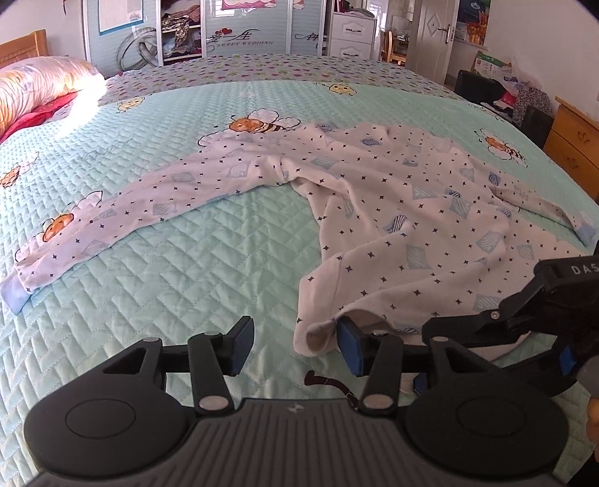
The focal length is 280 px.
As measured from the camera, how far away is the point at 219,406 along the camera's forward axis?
2.29 inches

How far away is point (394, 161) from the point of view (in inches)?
13.32

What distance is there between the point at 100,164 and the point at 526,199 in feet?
2.246

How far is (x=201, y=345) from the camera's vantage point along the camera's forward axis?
91mm

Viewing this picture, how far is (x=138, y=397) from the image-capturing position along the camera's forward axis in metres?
0.056

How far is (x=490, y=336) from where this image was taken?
0.117 m

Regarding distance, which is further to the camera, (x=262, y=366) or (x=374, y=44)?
(x=374, y=44)

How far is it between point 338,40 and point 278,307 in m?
2.482

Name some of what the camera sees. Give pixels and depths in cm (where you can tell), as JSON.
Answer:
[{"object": "flowered rolled quilt", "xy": [37, 86]}, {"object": "wooden nightstand", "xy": [572, 138]}, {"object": "blue cuff", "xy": [14, 295]}, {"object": "mint quilted cover", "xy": [224, 255], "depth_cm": 22.9}]

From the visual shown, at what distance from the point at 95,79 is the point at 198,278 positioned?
155.6cm

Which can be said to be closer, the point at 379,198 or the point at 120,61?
the point at 379,198

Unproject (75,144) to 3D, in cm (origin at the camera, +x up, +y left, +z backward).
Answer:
(23.8, 47.5, -42.8)

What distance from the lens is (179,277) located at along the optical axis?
0.690 feet

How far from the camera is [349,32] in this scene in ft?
5.789

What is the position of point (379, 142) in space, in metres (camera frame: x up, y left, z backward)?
(0.165, -0.125, -0.377)

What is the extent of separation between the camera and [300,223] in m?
0.257

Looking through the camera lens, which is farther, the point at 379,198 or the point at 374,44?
the point at 374,44

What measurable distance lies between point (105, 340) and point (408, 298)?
219mm
